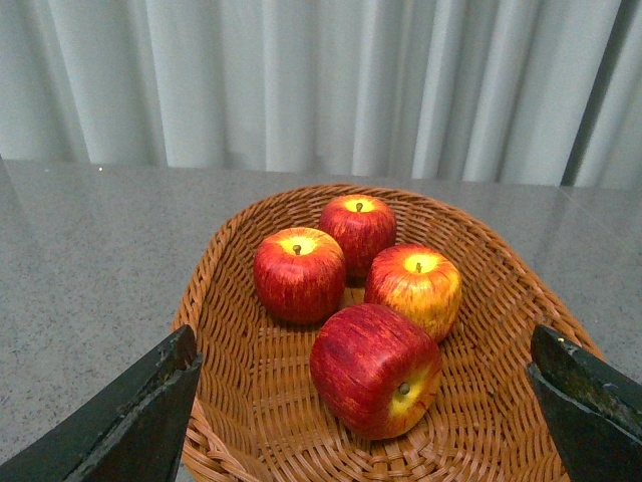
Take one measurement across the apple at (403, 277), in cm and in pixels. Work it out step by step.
Real size: about 6.3 cm
Opposite edges: (374, 261), (457, 308)
Size in the image = sqrt((457 - 374)^2 + (308 - 261)^2) = 95 px
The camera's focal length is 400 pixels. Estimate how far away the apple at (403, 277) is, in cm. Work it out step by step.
Depth = focal length * real size / size in the image = 400 * 6.3 / 95 = 26.5 cm
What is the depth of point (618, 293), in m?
0.38
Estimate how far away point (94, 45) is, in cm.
58.1
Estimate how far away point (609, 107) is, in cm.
58.1
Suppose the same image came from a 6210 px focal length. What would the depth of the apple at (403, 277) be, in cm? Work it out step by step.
Depth = focal length * real size / size in the image = 6210 * 6.3 / 95 = 411.8 cm
